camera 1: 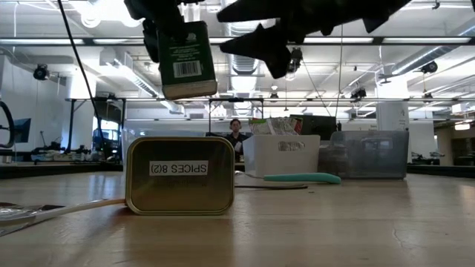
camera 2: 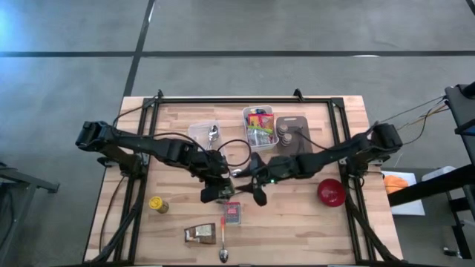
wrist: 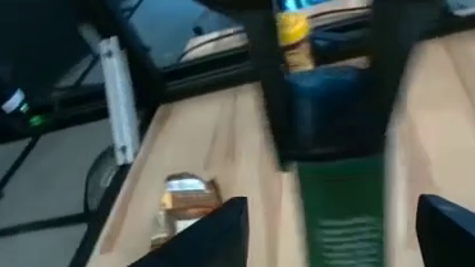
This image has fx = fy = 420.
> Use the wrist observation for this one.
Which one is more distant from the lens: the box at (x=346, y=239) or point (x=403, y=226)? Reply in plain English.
Between the box at (x=346, y=239) and point (x=403, y=226), the greater distance from the camera belongs to point (x=403, y=226).
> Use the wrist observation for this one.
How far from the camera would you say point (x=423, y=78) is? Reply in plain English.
The z-distance from the camera to point (x=423, y=78) is 42.2 centimeters.
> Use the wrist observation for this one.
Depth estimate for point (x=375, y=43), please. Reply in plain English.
The depth of point (x=375, y=43) is 12.7 centimeters.
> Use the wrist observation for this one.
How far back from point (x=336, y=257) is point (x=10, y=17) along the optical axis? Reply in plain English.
Depth-wise, point (x=10, y=17) exceeds point (x=336, y=257) by 280.6 centimeters.
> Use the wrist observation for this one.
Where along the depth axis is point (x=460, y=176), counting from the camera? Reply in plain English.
Seen from the camera, point (x=460, y=176) lies at a depth of 31.0 centimeters.
